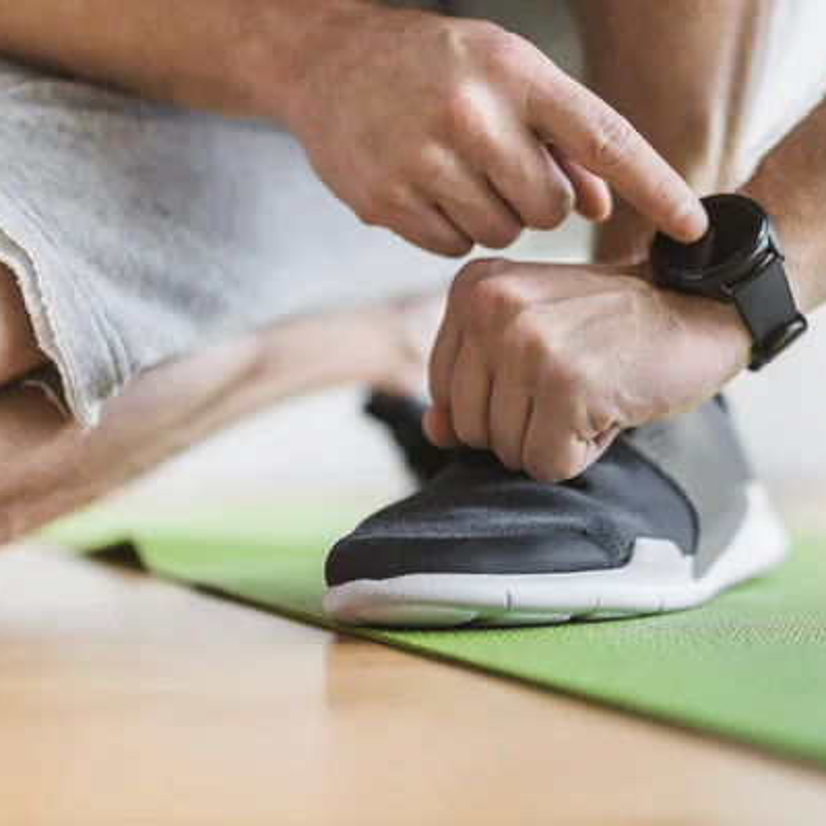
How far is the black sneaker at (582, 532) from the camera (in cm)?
75.2
